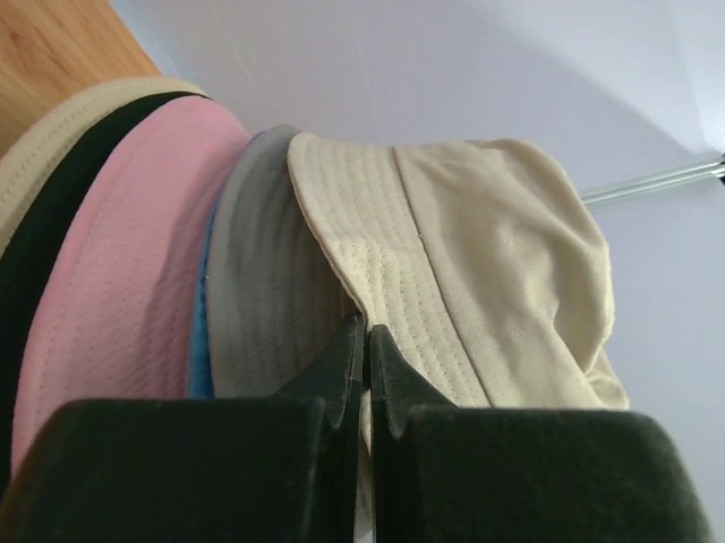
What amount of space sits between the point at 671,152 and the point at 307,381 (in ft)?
3.436

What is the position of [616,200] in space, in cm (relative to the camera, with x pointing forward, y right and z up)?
(95.2, 53.7, 16.2)

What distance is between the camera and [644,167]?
3.023 feet

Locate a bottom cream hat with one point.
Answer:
[68, 125]

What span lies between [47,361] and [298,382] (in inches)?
3.08

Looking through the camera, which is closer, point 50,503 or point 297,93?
point 50,503

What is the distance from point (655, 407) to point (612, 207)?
0.421m

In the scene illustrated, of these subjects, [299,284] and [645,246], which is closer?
[299,284]

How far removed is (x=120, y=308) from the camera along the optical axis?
136mm

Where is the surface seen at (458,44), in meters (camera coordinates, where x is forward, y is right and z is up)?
(0.590, 0.119, 0.310)

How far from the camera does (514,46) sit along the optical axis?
606 mm

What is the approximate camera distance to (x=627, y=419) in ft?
0.115

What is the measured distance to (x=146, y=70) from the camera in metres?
0.485

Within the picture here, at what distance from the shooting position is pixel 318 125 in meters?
0.672

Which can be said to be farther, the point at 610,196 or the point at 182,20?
the point at 610,196

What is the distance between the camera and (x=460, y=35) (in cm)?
57.8

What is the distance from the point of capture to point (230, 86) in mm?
586

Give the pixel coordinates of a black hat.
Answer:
(45,238)

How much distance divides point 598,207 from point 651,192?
112mm
